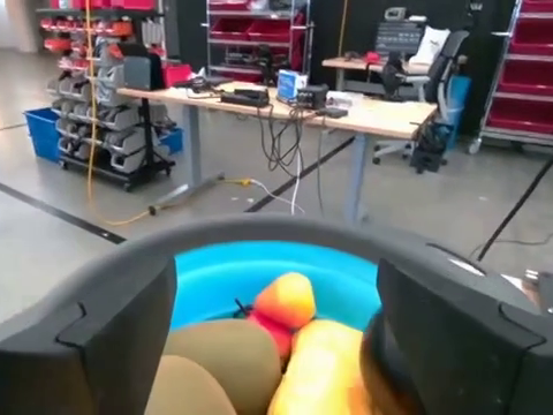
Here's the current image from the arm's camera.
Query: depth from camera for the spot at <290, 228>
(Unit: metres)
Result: Roughly 0.229 m.
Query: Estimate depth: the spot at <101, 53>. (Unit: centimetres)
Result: Around 233.3 cm.
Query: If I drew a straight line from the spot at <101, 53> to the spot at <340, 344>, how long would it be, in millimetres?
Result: Around 2676 mm, point to point.
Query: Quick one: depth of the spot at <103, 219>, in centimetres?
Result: Around 234.2 cm.
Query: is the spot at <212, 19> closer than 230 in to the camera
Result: Yes.
